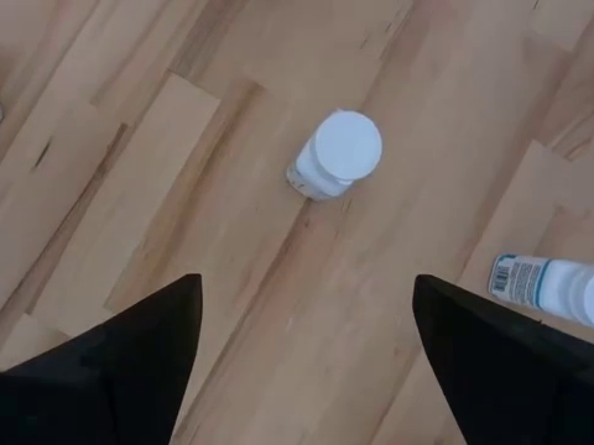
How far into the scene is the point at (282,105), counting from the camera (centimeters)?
30.6
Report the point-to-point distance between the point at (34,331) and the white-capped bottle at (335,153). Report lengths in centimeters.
24.8
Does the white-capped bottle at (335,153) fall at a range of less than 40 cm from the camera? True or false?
True
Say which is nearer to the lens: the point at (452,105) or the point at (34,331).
point at (34,331)
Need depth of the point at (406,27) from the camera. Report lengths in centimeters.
32.2
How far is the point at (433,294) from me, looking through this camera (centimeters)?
9.7
